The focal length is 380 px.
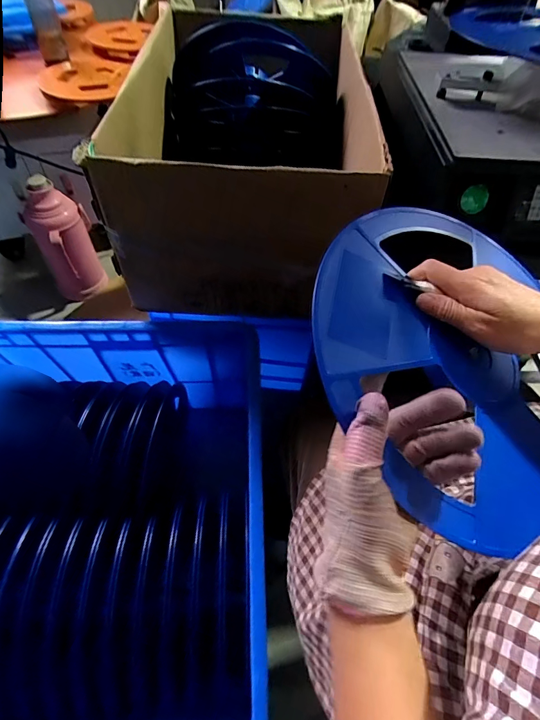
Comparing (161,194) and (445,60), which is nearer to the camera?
(161,194)

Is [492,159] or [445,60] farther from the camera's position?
[445,60]

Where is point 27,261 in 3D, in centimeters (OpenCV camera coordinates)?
(-90.6, -36.6, 143.2)

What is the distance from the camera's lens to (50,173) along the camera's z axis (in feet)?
3.93

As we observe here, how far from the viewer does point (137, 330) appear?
2.144 feet

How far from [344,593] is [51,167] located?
140.2cm

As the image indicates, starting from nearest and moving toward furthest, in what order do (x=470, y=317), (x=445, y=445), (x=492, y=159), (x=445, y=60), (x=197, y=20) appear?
(x=445, y=445), (x=470, y=317), (x=492, y=159), (x=445, y=60), (x=197, y=20)

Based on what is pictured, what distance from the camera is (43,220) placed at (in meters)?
1.11

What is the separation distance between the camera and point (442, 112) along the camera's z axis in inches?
20.74

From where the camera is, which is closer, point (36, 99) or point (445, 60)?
point (445, 60)

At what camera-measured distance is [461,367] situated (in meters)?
0.33

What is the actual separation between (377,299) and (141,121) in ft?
1.79

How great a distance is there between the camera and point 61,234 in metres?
1.15

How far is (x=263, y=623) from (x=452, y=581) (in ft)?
0.86

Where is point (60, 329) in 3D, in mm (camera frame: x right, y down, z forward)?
(-356, -52, 651)

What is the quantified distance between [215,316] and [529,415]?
0.48 metres

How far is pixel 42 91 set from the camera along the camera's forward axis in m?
1.07

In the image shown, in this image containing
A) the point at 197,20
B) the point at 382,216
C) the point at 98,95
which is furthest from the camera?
the point at 98,95

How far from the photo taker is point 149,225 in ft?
1.71

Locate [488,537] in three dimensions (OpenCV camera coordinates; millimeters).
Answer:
(160, 130, 280)

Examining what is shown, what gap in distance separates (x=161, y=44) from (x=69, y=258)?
26.95 inches

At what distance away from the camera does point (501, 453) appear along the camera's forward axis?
0.31m

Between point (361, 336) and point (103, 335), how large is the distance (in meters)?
0.50
